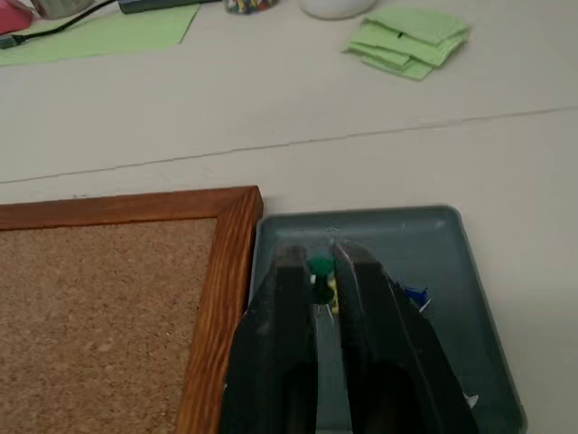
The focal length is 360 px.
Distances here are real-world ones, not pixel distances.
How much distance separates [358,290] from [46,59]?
1.377 ft

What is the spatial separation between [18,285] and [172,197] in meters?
0.084

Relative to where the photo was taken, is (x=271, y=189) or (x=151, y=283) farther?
(x=271, y=189)

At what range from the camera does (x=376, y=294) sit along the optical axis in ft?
0.224

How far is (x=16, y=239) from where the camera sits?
0.614 ft

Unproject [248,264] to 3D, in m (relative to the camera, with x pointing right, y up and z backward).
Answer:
(-0.016, -0.021, -0.154)

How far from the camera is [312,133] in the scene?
0.226 meters

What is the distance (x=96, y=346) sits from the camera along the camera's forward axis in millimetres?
141

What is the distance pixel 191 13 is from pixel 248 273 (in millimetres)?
341

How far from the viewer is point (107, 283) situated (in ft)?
0.525

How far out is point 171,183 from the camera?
210mm

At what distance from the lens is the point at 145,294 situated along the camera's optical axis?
0.503 ft

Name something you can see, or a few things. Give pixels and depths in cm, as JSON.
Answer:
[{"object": "pushpins", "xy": [321, 278], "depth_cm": 8.6}]

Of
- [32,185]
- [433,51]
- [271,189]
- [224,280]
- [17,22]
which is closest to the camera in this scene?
[224,280]

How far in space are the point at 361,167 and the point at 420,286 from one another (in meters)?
0.081

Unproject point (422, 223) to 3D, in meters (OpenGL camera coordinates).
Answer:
(0.063, -0.003, -0.162)

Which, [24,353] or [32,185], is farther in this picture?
[32,185]

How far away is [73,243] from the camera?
0.178 meters
